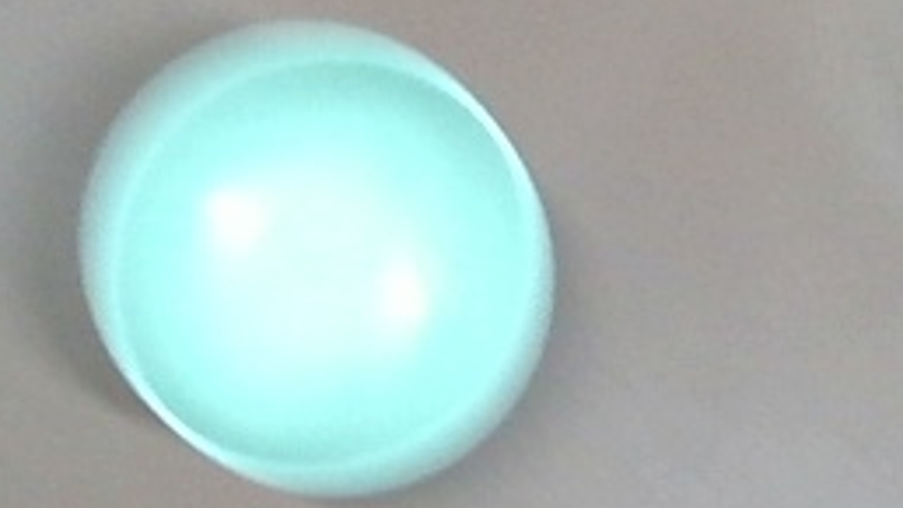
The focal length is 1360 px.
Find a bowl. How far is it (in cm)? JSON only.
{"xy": [313, 222], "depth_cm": 45.4}
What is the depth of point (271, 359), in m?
0.443
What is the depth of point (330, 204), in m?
0.455
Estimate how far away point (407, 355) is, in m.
0.446
